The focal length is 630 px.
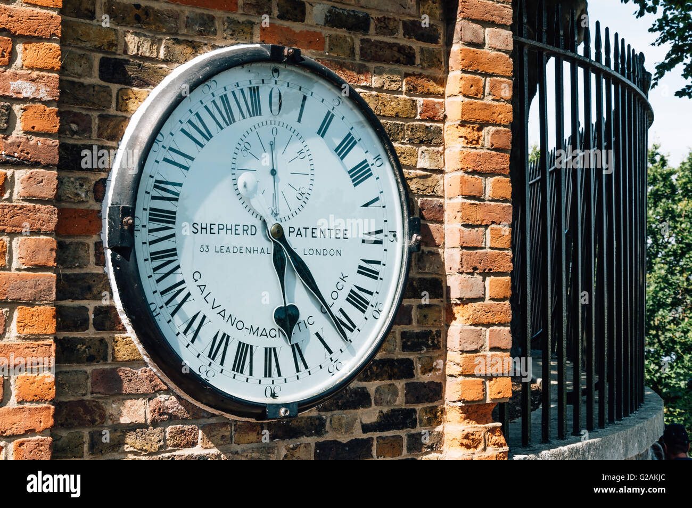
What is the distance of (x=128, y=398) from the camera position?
2.12m

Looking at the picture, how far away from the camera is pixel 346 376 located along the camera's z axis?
2.36 m

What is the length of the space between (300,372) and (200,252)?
565mm

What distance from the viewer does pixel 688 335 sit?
40.4ft

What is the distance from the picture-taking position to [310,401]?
2.27 meters

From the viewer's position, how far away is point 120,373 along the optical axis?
2.12 m

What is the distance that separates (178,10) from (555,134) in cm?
200

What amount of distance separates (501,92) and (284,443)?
1691mm

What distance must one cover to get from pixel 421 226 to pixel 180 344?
109 cm

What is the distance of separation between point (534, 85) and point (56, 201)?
4480mm

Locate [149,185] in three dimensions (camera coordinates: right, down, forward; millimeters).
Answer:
(-651, -226, 2088)

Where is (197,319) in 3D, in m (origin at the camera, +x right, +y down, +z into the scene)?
(-0.51, 0.22, 2.16)

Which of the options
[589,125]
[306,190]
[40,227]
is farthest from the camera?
[589,125]

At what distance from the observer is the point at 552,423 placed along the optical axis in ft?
12.1

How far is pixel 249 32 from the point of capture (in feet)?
7.76

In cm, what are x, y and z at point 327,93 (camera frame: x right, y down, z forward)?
(-7, -61, 241)

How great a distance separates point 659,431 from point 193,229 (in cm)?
370

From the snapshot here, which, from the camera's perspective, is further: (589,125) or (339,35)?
(589,125)

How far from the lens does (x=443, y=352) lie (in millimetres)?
2637

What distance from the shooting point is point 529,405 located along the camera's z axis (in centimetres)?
304

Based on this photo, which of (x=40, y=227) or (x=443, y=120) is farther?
(x=443, y=120)

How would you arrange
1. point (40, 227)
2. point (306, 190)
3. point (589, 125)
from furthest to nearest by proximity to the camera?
1. point (589, 125)
2. point (306, 190)
3. point (40, 227)

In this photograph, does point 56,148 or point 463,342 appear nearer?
point 56,148
